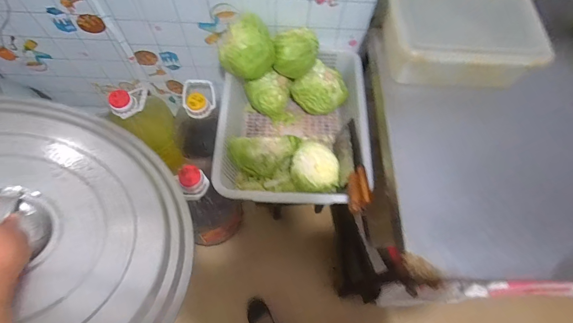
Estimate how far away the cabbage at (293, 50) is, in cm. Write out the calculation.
Endpoints: (295, 28), (295, 80)
True span ~ 15.5 cm
Apparent span = 80 - 28 = 52 px
Focal length ~ 310 px
Depth = focal length * true span / apparent span = 310 * 15.5 / 52 = 92.4 cm
